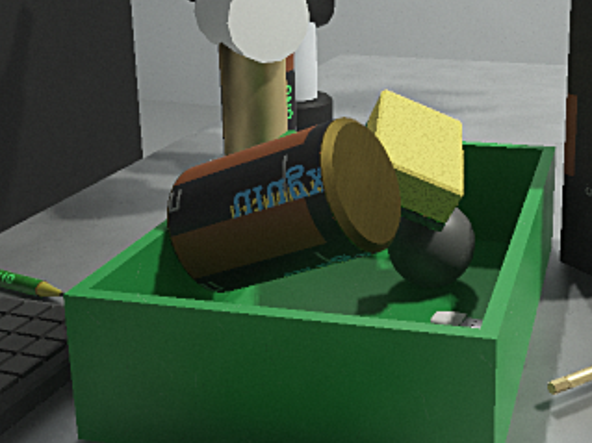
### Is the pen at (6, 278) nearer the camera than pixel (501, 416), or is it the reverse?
pixel (501, 416)

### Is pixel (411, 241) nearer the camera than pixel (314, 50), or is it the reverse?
pixel (411, 241)

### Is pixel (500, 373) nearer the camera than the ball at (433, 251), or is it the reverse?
pixel (500, 373)

